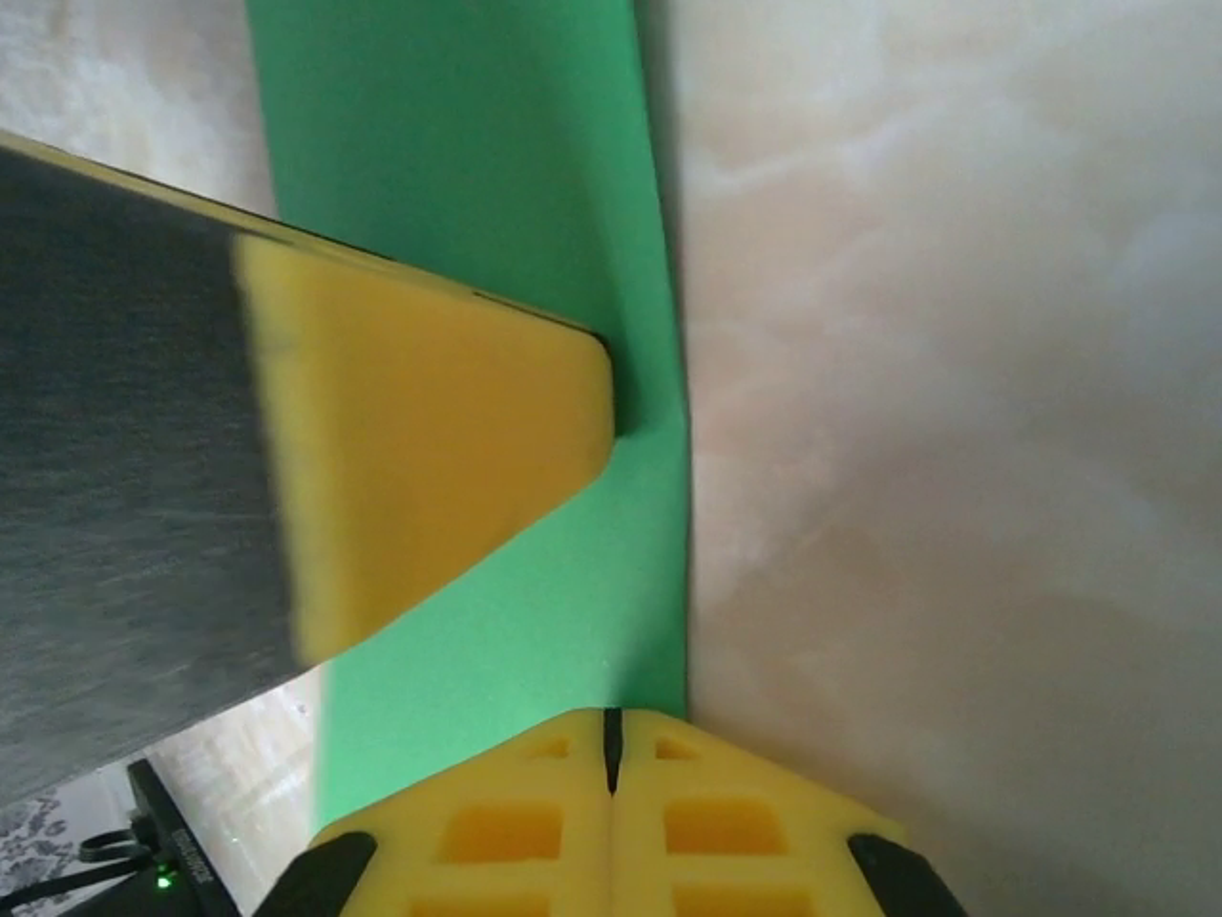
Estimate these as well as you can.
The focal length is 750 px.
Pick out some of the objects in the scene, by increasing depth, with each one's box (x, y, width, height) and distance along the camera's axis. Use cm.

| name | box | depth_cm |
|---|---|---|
| black and yellow block | [0, 136, 613, 668] | 5.6 |
| green paper strip | [248, 0, 441, 823] | 9.2 |

